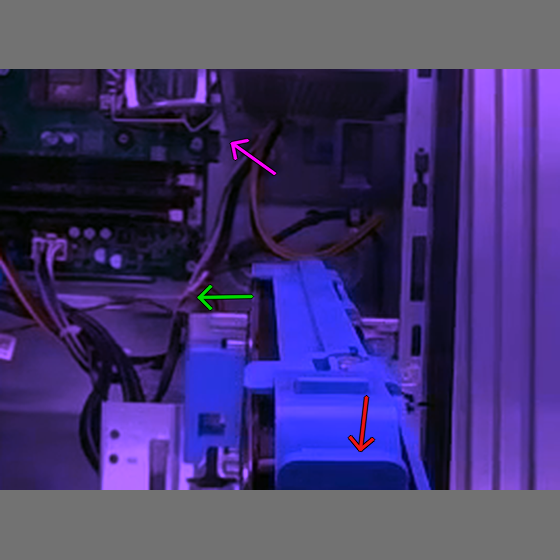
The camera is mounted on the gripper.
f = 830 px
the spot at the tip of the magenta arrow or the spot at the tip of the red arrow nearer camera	the spot at the tip of the red arrow
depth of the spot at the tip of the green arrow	47.3 centimetres
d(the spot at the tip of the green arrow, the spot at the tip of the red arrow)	36.3 centimetres
